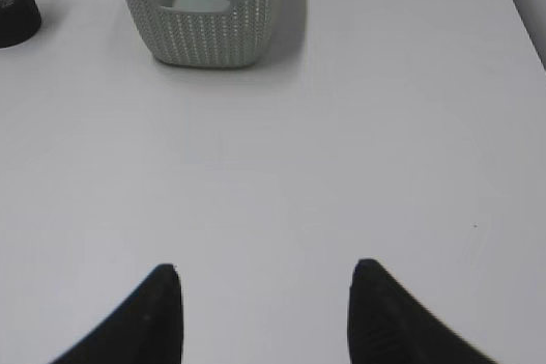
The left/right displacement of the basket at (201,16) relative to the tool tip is 0.054 m left.
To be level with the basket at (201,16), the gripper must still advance 0.392 m.
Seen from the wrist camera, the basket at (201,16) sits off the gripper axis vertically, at 0.029 m up.
